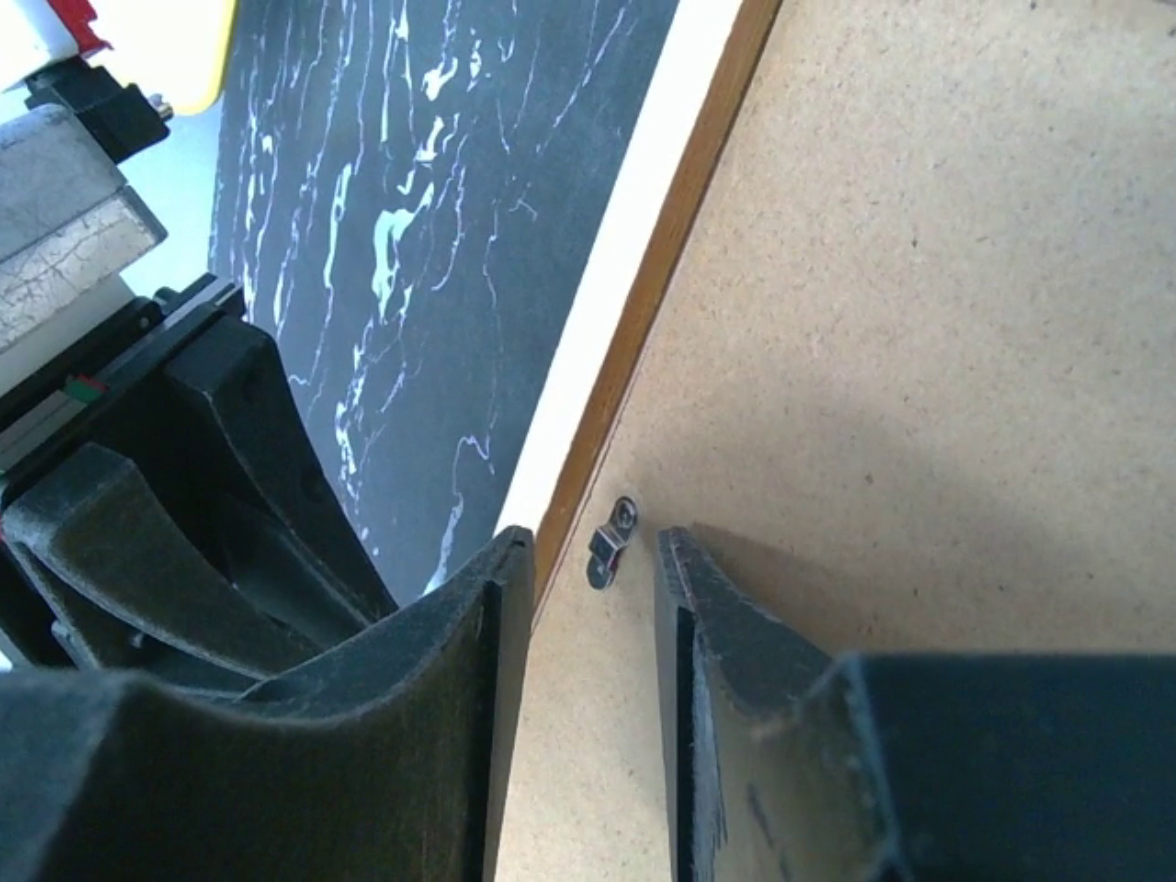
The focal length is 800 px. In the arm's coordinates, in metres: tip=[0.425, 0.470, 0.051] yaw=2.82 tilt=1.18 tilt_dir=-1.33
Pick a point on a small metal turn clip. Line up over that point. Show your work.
Small metal turn clip: pixel (610, 541)
Where the gripper would land: (653, 538)
Offset right in the image: about -0.012 m
Offset up in the image: about -0.001 m
Image right, in the arm's axes = (cos(yaw), sin(yaw)) = (cos(2.82), sin(2.82)) = (-0.949, 0.316)
Image up, in the arm's axes = (-sin(yaw), cos(yaw)) = (-0.316, -0.949)
Move = offset right * image right + offset up * image up = -0.012 * (-0.949, 0.316) + (-0.001) * (-0.316, -0.949) = (0.012, -0.003) m
Target = tip + move = (0.425, 0.470) + (0.012, -0.003) = (0.437, 0.467) m
Distance to move = sqrt(0.012^2 + (-0.003)^2) = 0.012 m
Lined up already (within 0.02 m)? 0.012 < 0.02, so yes
